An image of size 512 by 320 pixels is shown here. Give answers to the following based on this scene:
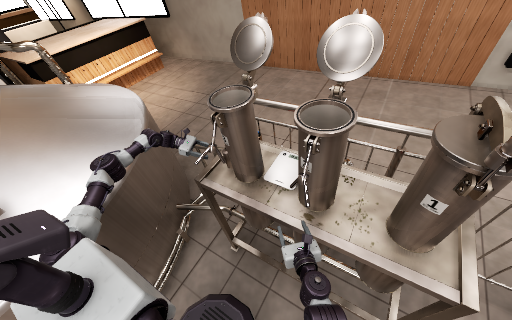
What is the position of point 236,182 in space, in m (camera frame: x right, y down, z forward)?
(-0.099, 0.114, 1.063)

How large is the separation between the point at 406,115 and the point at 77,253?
10.413 ft

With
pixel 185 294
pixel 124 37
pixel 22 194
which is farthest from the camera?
pixel 124 37

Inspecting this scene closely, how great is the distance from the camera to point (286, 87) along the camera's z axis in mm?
3487

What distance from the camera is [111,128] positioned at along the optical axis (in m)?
1.432

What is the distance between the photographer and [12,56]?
11.480 feet

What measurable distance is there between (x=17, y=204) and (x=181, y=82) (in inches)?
147.51

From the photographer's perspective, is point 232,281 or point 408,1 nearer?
point 232,281

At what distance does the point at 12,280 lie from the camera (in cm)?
32.4

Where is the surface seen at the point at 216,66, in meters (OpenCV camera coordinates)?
(-0.863, -2.043, 4.577)

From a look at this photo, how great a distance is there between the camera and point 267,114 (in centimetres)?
302.2

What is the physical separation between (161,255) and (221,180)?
0.929m

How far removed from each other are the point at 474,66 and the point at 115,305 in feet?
13.222

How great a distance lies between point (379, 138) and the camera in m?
2.371

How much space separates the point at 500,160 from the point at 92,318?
0.806 metres

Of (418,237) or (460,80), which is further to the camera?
(460,80)

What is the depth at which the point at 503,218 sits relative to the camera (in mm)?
1600

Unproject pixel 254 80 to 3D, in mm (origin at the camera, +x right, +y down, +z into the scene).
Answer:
(-27, -1457, 3838)

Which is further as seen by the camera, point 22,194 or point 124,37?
point 124,37

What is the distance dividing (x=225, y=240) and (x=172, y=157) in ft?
3.014

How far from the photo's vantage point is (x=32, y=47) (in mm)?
1732

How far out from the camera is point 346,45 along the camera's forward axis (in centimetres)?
64.2

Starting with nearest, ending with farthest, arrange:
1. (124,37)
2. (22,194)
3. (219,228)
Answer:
(22,194), (219,228), (124,37)
